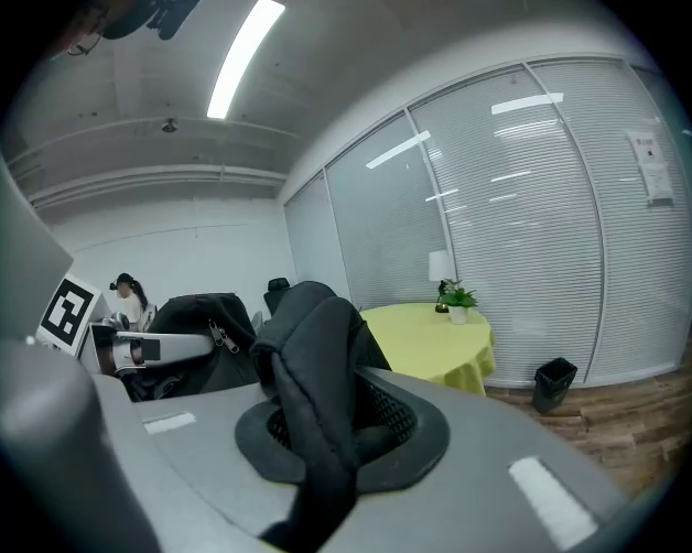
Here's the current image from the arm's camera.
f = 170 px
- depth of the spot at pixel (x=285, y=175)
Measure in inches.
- 94.1in or so.
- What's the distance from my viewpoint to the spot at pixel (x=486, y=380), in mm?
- Its depth is about 999mm.
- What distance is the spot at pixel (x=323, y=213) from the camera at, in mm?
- 1982mm or so.
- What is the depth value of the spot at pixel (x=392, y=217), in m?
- That's 1.395m.
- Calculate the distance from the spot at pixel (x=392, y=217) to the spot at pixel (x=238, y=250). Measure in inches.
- About 87.6in apart.
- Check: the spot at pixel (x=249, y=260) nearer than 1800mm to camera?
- No.
